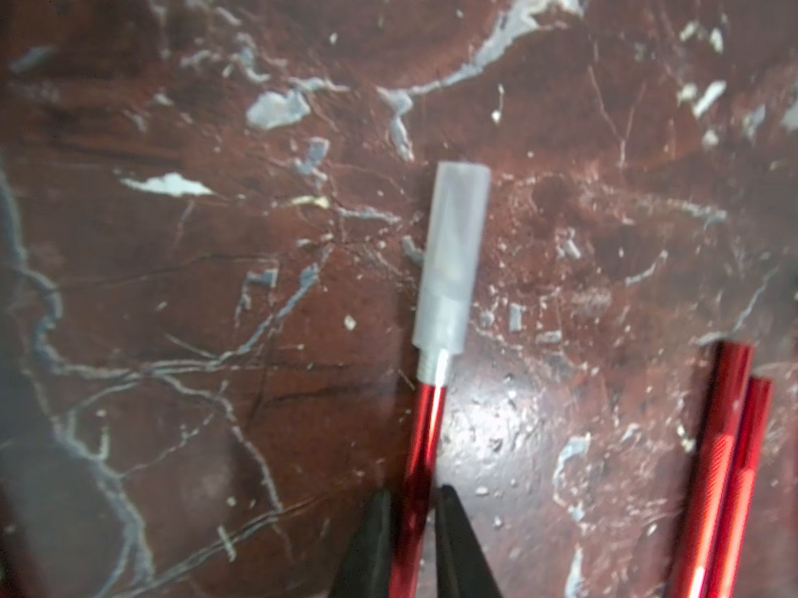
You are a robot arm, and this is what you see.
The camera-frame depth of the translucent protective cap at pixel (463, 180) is 3.4 inches.
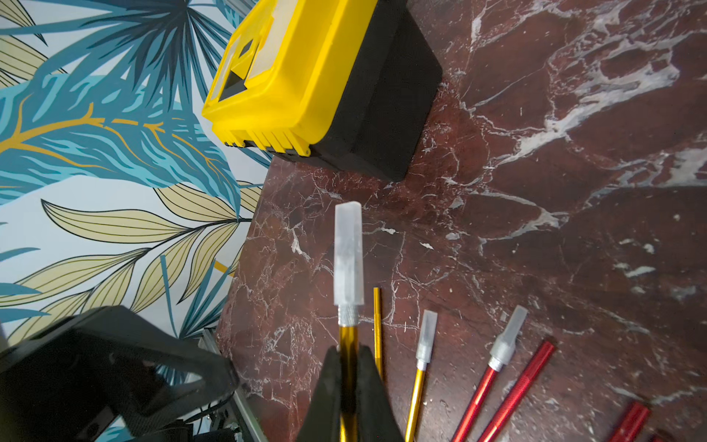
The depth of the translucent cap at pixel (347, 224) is 3.8 inches.
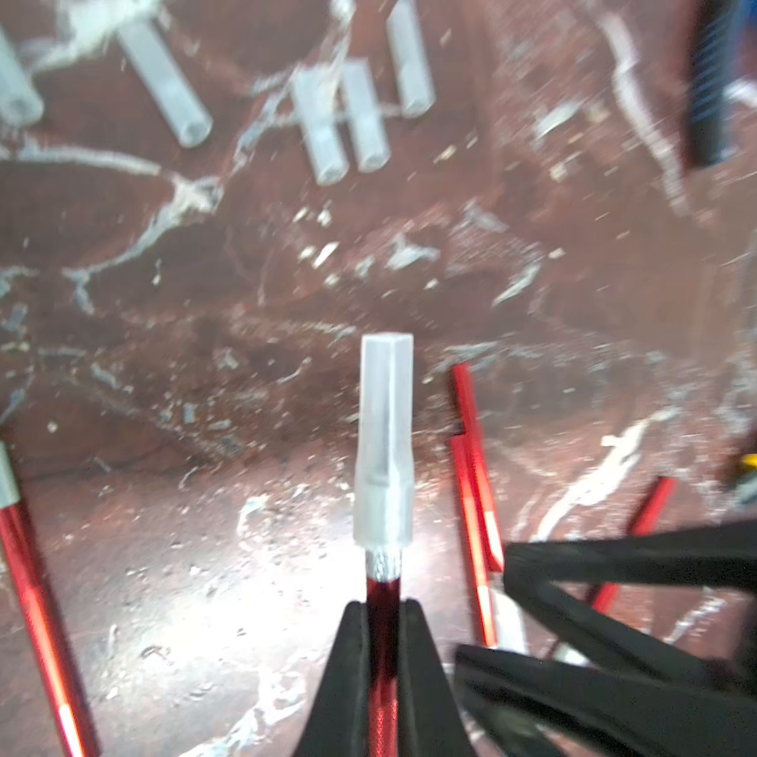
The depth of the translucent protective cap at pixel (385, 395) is 3.3 inches.
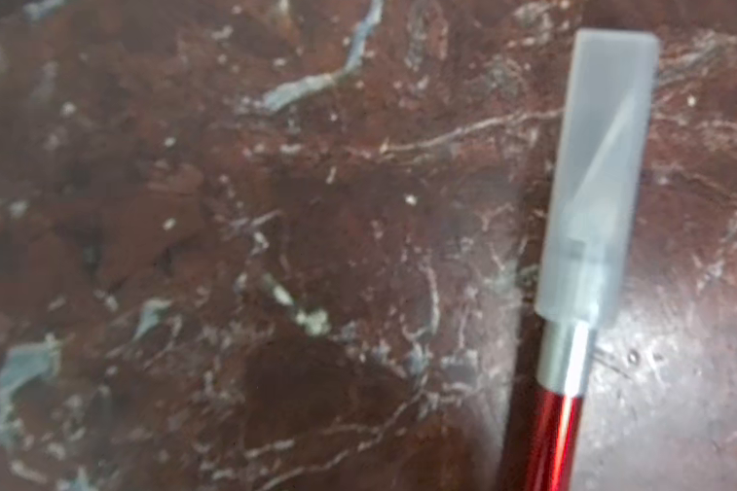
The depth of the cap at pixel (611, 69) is 3.9 inches.
